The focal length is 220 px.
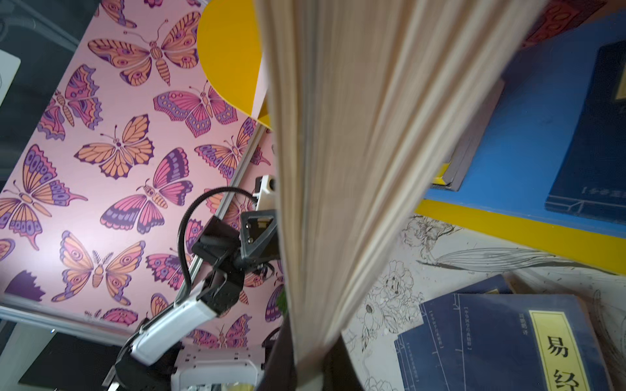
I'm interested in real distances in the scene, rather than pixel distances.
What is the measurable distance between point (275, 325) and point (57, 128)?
92.7cm

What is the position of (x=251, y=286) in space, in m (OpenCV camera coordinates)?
(-0.211, 0.339, 0.832)

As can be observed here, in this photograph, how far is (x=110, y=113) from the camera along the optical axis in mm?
671

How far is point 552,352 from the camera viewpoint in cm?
23.0

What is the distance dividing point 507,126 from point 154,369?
0.693 metres

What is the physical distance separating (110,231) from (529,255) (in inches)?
39.71

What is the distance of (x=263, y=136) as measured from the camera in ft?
2.583

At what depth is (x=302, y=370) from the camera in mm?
66

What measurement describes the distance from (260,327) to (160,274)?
40.7cm

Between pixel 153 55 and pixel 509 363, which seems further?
pixel 153 55

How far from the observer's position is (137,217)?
713 mm

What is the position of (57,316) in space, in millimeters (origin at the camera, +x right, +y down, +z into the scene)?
(-756, 358, 667)

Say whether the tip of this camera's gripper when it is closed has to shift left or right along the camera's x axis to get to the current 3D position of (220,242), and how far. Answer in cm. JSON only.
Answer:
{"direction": "left", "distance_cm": 15.1}

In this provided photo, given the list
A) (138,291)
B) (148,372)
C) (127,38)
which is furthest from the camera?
(138,291)

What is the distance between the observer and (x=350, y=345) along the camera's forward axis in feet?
1.683

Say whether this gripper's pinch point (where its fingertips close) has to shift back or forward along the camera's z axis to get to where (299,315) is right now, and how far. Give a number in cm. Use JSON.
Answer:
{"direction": "back", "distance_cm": 2.9}

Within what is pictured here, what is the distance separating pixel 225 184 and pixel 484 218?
713 millimetres

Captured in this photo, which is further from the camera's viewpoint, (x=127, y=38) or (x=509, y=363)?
(x=127, y=38)

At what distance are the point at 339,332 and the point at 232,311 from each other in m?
0.890

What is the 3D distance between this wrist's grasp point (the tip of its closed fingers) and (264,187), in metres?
0.305

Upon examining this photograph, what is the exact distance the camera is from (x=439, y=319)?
0.337 meters

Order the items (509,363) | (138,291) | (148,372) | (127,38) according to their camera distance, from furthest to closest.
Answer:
(138,291) → (127,38) → (148,372) → (509,363)

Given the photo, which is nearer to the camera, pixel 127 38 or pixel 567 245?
pixel 567 245

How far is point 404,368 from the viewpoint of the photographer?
0.374m

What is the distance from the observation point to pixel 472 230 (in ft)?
1.253

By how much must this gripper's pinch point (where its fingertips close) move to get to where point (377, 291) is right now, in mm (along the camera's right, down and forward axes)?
(164, 170, 417)

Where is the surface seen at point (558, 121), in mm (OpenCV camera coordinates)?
(243, -62, 212)
